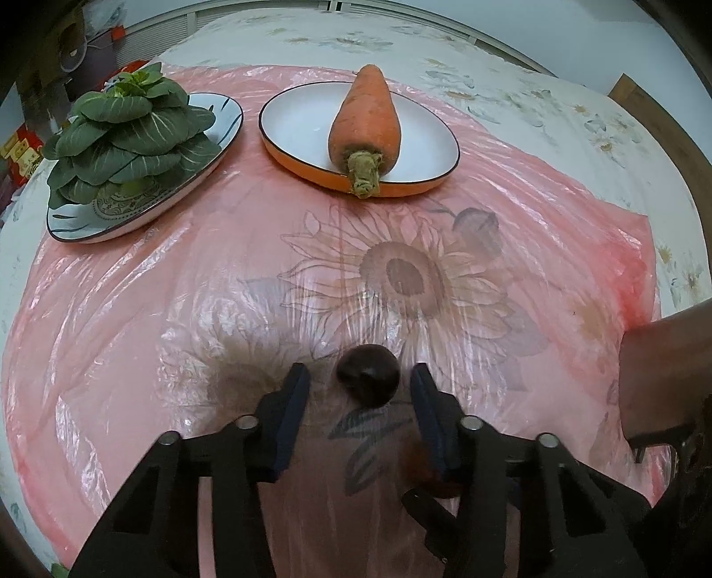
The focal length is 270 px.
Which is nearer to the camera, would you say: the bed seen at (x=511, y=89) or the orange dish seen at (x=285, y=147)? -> The nearer one is the orange dish.
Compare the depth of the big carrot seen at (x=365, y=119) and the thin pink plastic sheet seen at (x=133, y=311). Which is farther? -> The big carrot, by depth.
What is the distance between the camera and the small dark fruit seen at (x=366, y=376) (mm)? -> 107 mm or so.
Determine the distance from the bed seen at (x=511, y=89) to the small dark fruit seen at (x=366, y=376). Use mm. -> Approximately 774 mm.
